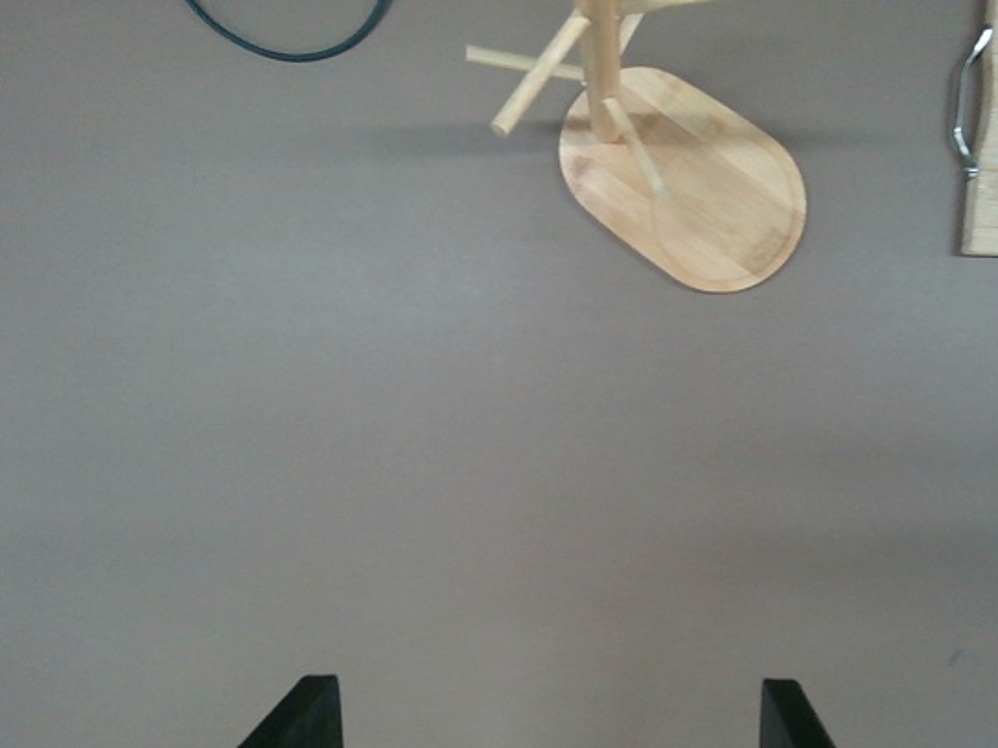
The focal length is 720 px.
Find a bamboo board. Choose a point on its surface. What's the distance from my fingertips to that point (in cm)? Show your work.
Where the fingertips would meet: at (550, 720), depth ≈ 16.4 cm
Bamboo board: at (722, 225), depth ≈ 59.7 cm
Forward = object depth - fingertip depth = 59.7 - 16.4 = 43.3 cm
Right of the fingertips ≈ 11.7 cm
Down from the fingertips ≈ -25.0 cm
Distance = sqrt(forward^2 + right^2 + down^2) = sqrt(43.3^2 + 11.7^2 + (-25.0)^2) = 51.3 cm
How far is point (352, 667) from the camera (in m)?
0.674
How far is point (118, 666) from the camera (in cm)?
68.1
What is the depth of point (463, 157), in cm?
60.6
